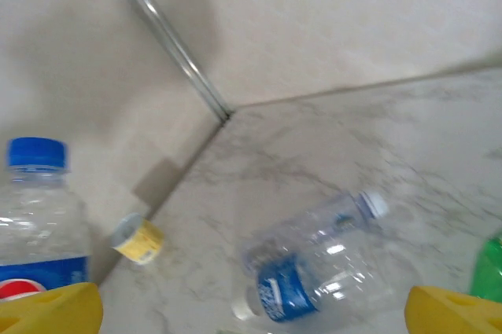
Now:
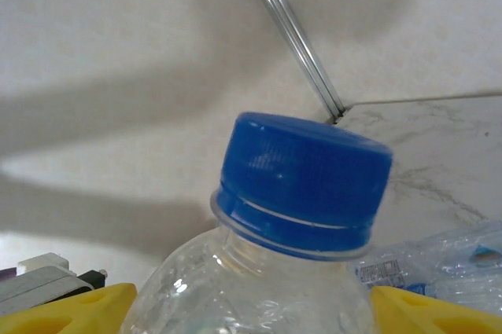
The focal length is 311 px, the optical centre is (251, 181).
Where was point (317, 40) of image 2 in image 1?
[197, 50]
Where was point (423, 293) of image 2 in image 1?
[294, 260]
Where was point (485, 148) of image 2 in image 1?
[339, 134]
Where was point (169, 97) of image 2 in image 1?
[39, 110]
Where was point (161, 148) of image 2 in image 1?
hidden
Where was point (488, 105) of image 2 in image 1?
[340, 100]
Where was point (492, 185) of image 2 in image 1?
[346, 164]
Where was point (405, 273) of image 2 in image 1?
[281, 248]
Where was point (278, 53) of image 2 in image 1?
[158, 62]
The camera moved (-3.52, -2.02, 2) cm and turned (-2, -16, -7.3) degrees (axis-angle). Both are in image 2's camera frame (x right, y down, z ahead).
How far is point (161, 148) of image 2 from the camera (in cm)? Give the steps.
Match in image 1: hidden, so can't triangulate
Depth by eye ≈ 63.1 cm
